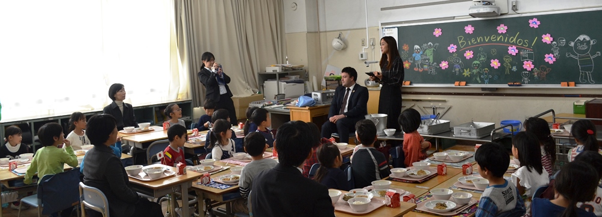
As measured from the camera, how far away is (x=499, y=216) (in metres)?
2.60

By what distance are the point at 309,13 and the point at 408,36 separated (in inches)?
79.1

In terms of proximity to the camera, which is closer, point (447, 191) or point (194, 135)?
point (447, 191)

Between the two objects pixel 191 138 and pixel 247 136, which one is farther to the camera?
pixel 191 138

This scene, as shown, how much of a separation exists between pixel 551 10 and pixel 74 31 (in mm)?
6246

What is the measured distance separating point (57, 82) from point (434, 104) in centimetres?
534

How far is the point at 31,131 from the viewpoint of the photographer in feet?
20.5

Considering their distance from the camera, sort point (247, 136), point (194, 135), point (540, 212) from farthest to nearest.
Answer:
point (194, 135) > point (247, 136) > point (540, 212)

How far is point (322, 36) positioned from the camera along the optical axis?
9.12 m

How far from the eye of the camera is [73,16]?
692 cm

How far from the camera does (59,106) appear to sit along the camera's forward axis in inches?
268

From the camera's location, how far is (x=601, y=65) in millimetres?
6219

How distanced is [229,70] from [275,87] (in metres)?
0.81

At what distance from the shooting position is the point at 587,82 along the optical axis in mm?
6340

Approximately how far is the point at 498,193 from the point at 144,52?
20.3 feet

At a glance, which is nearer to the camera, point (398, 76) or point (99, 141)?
point (99, 141)

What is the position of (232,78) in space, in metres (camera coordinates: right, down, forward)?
(-1.15, -0.51, 8.62)

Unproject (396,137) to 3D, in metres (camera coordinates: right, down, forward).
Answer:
(1.03, 0.32, 5.54)

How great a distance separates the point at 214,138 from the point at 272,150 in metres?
0.54

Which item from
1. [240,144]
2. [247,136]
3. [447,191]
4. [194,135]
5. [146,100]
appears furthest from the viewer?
[146,100]

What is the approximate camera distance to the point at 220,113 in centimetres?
562

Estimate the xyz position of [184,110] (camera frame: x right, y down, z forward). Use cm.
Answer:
(-180, 2, 796)

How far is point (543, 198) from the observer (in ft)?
9.05
